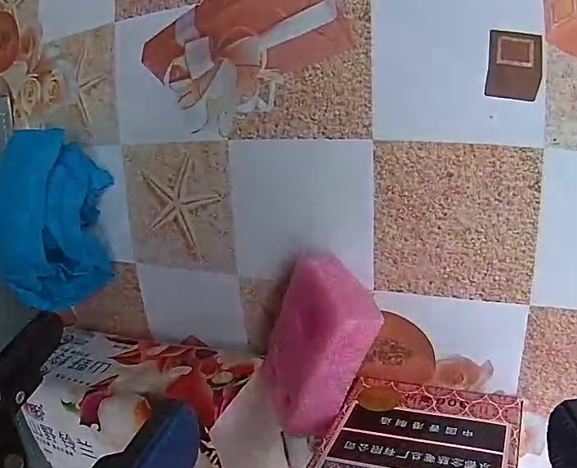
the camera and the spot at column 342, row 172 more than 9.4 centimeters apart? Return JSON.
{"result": true}
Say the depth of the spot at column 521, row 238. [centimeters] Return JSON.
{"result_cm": 17.9}
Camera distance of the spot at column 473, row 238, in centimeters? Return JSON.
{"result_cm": 18.8}
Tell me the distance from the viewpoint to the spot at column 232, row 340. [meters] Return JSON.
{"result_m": 0.256}
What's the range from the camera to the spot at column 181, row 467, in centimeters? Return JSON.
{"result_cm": 10.5}
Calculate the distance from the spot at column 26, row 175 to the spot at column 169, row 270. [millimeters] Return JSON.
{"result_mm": 90}
